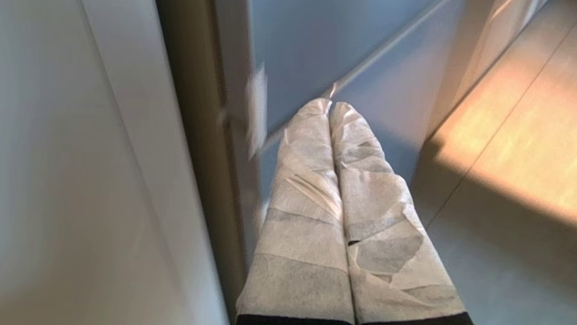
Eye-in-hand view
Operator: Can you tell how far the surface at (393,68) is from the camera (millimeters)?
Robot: 718 mm.
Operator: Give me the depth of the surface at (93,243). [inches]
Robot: 18.1 in.
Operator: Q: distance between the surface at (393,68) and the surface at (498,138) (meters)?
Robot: 1.177 m.
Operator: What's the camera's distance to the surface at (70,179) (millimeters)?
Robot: 397 mm.
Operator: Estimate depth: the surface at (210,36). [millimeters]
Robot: 404 mm.
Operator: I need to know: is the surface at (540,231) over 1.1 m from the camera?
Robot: Yep.
